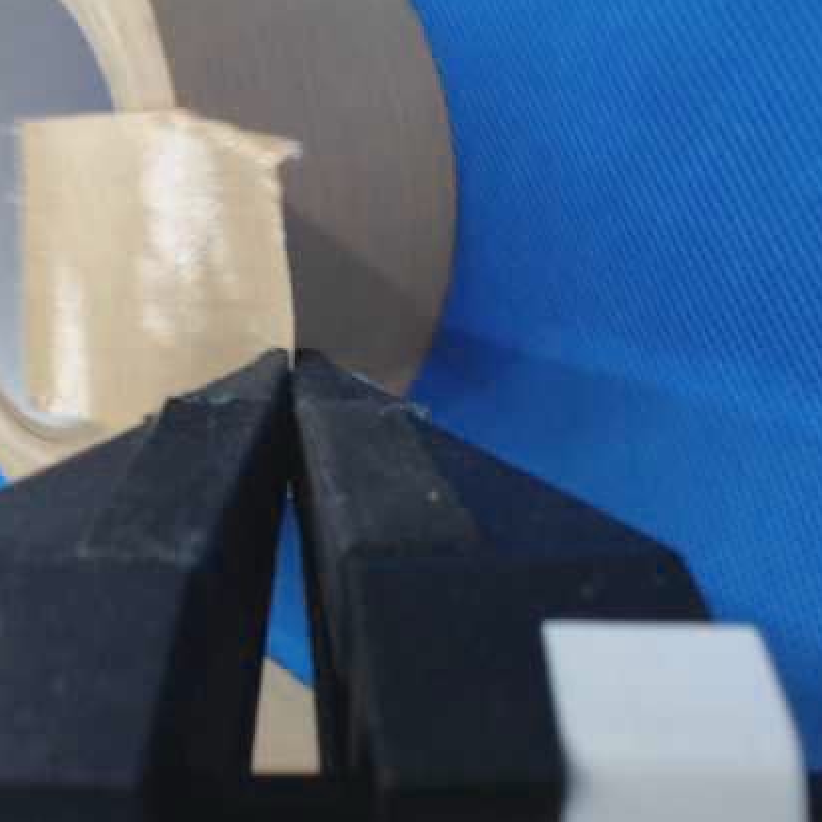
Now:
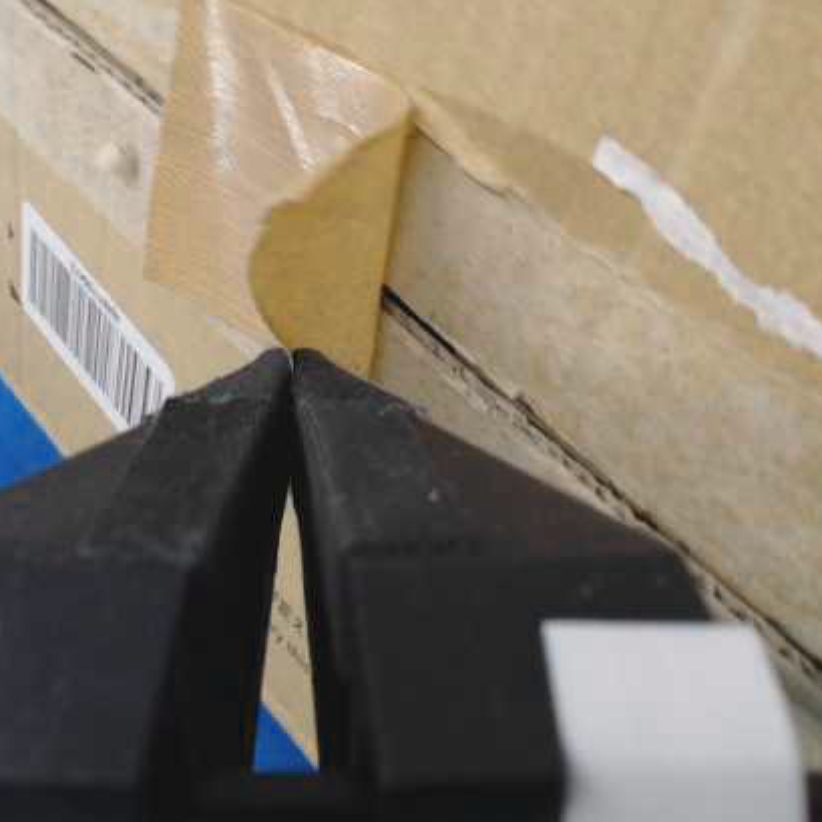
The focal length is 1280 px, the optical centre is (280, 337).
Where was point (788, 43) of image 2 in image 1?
out of view
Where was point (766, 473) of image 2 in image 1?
out of view
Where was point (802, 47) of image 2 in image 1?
out of view
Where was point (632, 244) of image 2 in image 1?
out of view
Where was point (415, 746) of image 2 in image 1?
on the gripper
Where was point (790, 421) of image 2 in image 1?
out of view
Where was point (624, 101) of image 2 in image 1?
out of view
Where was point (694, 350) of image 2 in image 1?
out of view
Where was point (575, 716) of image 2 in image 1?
on the gripper
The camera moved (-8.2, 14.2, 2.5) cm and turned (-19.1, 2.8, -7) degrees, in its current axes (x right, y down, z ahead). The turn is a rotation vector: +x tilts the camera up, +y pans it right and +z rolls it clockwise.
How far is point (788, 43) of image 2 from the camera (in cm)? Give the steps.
In image 1: out of view, so can't triangulate
Estimated depth ≈ 9.5 cm
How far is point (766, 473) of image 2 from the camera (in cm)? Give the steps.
In image 1: out of view, so can't triangulate
Estimated depth ≈ 10.3 cm
